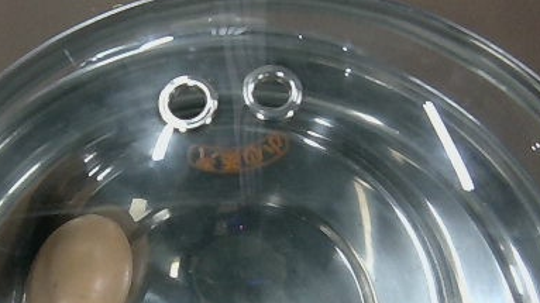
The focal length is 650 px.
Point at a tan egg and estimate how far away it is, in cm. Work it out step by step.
Position in the image: (79, 281)
Endpoints: (34, 263), (124, 299)
Apparent size = √((124 - 34)² + (299 - 263)²) = 97 px
Actual size ≈ 4.1 cm
Depth = focal length · actual size / apparent size = 650 · 4.1 / 97 = 27.5 cm
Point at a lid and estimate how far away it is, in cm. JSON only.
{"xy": [313, 181], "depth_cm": 28.4}
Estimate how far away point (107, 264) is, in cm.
27.7
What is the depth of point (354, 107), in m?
0.24
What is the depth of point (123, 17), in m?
0.21
